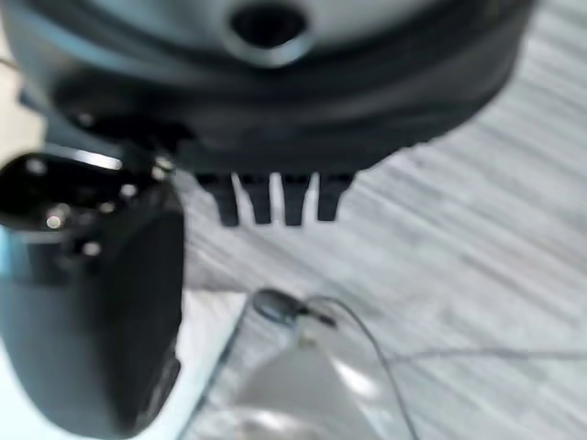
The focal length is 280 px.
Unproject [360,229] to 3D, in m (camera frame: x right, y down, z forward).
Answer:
(0.156, 0.000, 0.635)

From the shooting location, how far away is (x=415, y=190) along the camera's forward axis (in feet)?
2.080

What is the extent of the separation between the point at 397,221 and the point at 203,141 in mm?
625

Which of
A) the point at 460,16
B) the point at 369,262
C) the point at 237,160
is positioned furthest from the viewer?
the point at 369,262

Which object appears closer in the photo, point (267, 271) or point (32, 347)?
point (32, 347)

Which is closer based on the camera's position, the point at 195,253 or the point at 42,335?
the point at 42,335

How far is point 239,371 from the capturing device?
0.600 m

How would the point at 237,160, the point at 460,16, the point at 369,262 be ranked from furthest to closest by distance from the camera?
the point at 369,262
the point at 237,160
the point at 460,16

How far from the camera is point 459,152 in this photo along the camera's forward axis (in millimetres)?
632

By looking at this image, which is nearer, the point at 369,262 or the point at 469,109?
the point at 469,109

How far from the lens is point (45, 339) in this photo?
6.9 cm

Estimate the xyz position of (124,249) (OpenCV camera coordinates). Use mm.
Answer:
(-41, 5, 67)

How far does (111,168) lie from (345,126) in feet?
0.176

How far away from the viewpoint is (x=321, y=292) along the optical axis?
617mm

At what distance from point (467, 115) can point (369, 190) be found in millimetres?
602

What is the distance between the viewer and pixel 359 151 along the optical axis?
2.68 inches

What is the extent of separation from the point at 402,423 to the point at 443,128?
2.193ft

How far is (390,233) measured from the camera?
2.059ft

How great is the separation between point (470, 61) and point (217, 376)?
0.658 metres

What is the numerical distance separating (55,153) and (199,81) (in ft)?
0.128

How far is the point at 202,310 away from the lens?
1.923 ft

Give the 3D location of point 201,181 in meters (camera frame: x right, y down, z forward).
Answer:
(-0.031, -0.016, 0.093)

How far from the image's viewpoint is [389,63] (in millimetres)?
49
